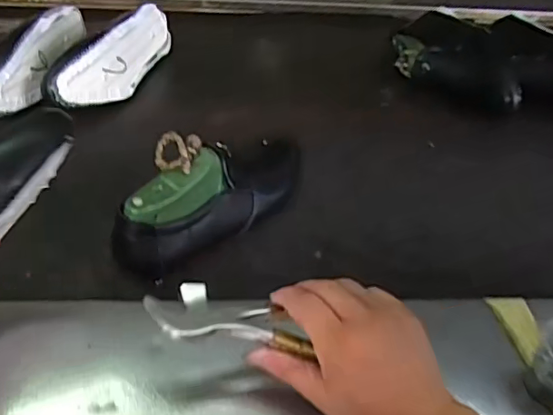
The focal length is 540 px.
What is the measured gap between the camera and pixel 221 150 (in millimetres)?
559

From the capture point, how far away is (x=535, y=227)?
2.386 ft

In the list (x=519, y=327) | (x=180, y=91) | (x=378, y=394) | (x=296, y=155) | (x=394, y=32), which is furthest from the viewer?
(x=394, y=32)

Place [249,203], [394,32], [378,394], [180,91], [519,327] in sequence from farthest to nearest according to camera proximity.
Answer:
[394,32], [180,91], [249,203], [519,327], [378,394]

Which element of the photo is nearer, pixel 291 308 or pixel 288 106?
pixel 291 308

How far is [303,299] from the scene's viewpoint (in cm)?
39.2

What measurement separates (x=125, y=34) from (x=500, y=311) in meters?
0.586

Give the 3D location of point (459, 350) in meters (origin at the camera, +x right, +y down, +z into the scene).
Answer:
(0.158, 0.128, 0.514)

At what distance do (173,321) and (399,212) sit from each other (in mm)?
429

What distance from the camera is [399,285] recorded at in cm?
57.2

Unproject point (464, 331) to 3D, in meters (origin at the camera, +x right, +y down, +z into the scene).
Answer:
(0.165, 0.113, 0.524)

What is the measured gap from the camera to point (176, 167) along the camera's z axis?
52.1 cm

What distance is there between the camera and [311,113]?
821mm

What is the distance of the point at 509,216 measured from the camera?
73.6 cm

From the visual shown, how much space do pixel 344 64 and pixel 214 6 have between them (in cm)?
27.0

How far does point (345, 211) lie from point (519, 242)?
8.82 inches

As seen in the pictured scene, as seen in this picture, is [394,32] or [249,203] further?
[394,32]

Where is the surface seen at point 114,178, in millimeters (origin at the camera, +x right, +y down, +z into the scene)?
(-207, -38, 671)

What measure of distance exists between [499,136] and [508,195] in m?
0.131

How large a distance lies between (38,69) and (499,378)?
2.095 ft

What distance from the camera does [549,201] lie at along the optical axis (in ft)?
2.474

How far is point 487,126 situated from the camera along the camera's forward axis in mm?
851

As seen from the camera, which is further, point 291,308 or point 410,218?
point 410,218
